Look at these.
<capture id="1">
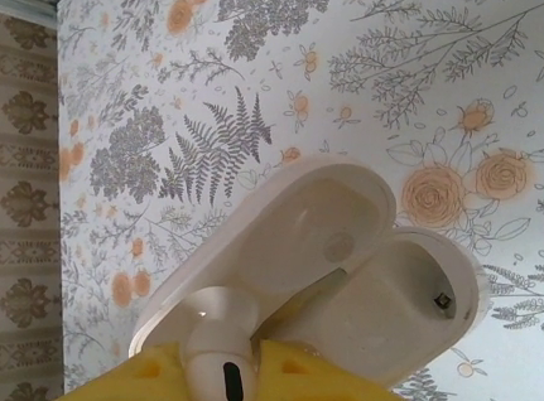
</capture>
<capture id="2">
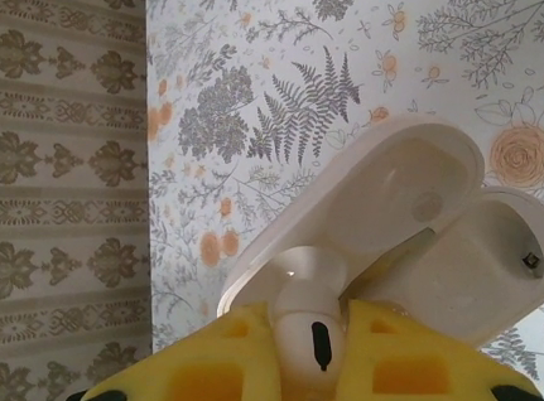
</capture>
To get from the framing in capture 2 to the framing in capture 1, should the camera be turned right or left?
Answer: right
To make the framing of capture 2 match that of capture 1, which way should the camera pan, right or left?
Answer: right
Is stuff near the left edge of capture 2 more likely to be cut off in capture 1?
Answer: yes
